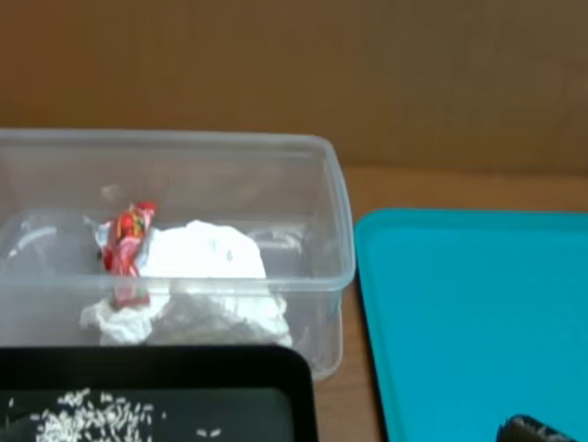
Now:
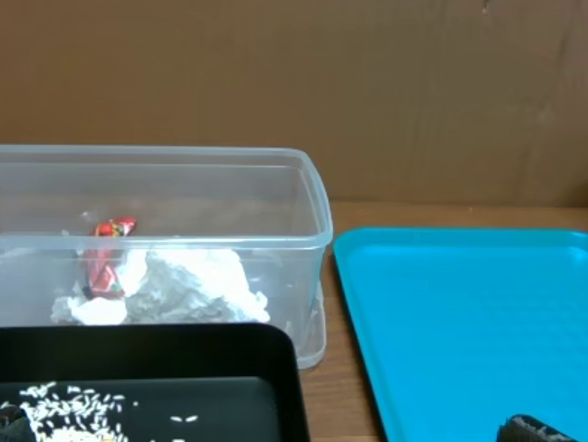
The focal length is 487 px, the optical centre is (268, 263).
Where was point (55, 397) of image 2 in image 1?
[91, 407]
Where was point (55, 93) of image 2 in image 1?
[65, 47]
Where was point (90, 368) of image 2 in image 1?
[119, 379]
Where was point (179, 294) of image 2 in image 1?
[203, 317]
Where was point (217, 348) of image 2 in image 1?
[238, 365]
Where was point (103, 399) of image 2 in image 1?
[134, 409]
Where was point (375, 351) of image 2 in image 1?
[388, 361]
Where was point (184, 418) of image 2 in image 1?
[208, 432]
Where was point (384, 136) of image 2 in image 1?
[415, 101]
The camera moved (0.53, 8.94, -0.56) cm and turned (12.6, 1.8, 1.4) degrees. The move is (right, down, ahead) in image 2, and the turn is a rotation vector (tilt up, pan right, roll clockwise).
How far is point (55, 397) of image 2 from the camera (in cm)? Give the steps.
Match in image 1: (91, 407)
Lens distortion: small
Without the rotation = (91, 407) rotated by (-12.6, -1.8, -1.4) degrees = (60, 542)
Shift in y = 542 − 397 = 145 px
Pixels from centre = 542 − 263 = 279 px
Depth = (focal length × move down − pixels from centre × move ahead) / shift = (487 × 8.94 − 279 × (-0.56)) / 145 = (4353.78 − (-156.24)) / 145 = 4510.02 / 145 = 31.1 cm
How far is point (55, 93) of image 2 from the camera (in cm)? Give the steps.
Match in image 1: (65, 47)
Lens distortion: small
Without the rotation = (65, 47) rotated by (-12.6, -1.8, -1.4) degrees = (57, 168)
Shift in y = 168 − 93 = 75 px
Pixels from centre = 168 − 263 = -95 px
Depth = (focal length × move down − pixels from centre × move ahead) / shift = (487 × 8.94 − (-95) × (-0.56)) / 75 = (4353.78 − 53.2) / 75 = 4300.58 / 75 = 57.3 cm
